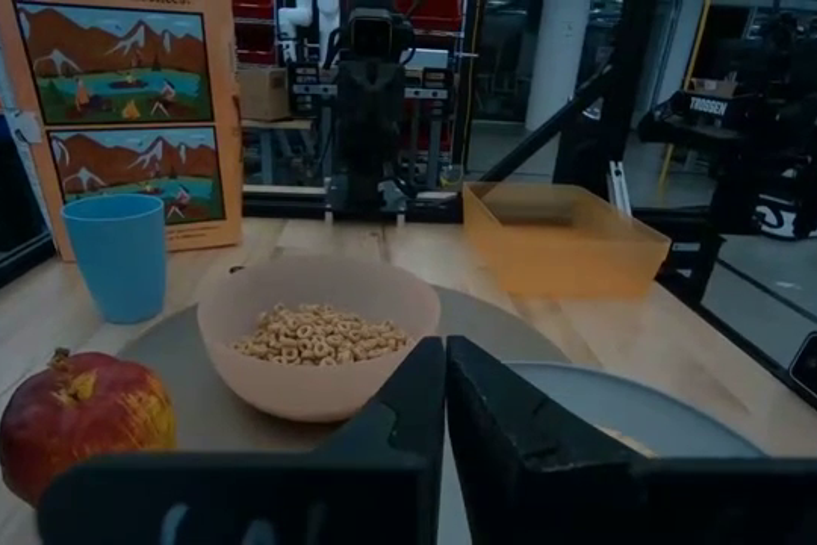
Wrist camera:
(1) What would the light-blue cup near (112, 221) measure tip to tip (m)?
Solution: From one end to the other, the light-blue cup near (112, 221) is roughly 0.120 meters.
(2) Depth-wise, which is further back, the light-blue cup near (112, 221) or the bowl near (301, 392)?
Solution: In this photo, of the light-blue cup near (112, 221) and the bowl near (301, 392), the more distant one is the light-blue cup.
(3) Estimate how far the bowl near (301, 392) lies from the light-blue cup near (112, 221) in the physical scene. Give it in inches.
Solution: The actual distance between the light-blue cup near (112, 221) and the bowl near (301, 392) is close to 9.2 inches.
